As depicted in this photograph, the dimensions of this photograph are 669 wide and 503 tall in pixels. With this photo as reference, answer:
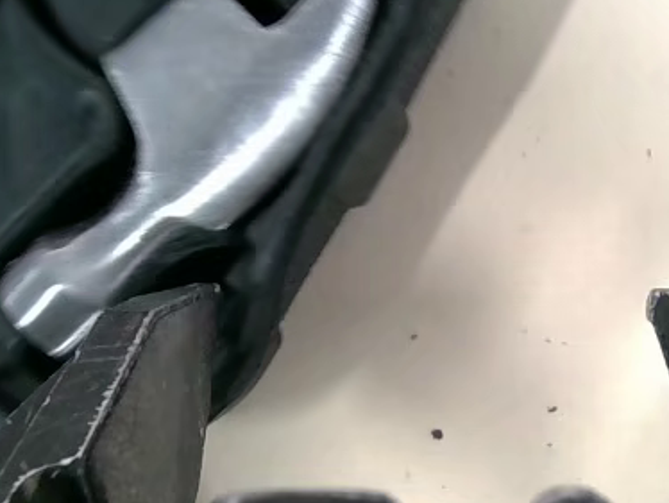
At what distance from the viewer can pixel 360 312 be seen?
0.125m

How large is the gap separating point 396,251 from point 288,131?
3.2cm

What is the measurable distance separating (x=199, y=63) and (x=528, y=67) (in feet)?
0.178

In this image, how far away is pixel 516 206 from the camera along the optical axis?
0.119m

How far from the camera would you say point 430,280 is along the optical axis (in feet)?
0.401

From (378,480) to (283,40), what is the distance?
2.94 inches

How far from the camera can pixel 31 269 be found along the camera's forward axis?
0.117 m

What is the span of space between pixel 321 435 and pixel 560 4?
85 millimetres

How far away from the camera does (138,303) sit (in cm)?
9.7

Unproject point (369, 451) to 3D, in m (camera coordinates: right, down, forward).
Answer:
(0.006, 0.035, 0.123)

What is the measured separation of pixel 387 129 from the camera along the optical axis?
0.367 feet

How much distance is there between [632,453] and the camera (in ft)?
0.361

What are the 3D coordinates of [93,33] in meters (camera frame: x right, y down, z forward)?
(-0.040, -0.036, 0.122)

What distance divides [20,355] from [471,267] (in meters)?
0.077

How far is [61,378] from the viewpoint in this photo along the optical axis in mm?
72

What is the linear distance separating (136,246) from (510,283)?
0.200 feet

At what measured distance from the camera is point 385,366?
123mm

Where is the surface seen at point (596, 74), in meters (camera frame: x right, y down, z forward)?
(0.044, -0.030, 0.116)
